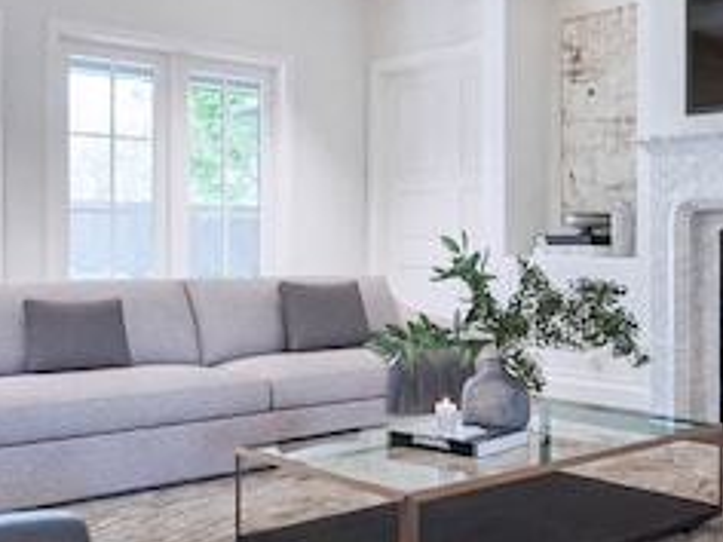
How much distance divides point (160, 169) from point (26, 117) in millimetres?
895

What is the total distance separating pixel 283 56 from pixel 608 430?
165 inches

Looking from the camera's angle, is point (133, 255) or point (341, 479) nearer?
point (341, 479)

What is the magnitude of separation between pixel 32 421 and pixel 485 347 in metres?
1.60

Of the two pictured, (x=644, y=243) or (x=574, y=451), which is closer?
(x=574, y=451)

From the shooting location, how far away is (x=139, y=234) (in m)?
6.03

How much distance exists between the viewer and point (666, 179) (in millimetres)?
4568

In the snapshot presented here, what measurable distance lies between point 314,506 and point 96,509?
737 mm

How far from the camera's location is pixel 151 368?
13.4 feet

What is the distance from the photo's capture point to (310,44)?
21.8ft

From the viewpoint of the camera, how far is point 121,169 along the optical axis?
234 inches

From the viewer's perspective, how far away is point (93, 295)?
4.27 metres

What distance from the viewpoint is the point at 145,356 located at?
168 inches

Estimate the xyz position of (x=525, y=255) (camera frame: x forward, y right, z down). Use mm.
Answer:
(5682, 960, -94)

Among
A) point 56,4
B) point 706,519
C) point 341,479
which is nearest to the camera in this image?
point 341,479

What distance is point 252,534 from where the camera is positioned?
3.06 meters

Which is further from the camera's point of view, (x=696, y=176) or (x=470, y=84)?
(x=470, y=84)

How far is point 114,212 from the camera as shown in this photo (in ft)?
19.4

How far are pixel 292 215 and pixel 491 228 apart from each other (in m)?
1.49

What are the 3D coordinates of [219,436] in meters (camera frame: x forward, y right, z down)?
(3.89, -0.54, 0.63)

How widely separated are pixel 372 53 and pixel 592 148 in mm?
1948

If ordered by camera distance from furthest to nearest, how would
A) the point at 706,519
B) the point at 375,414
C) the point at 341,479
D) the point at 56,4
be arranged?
the point at 56,4, the point at 375,414, the point at 706,519, the point at 341,479

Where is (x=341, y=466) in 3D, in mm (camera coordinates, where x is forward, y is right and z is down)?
(2638, -47, 512)
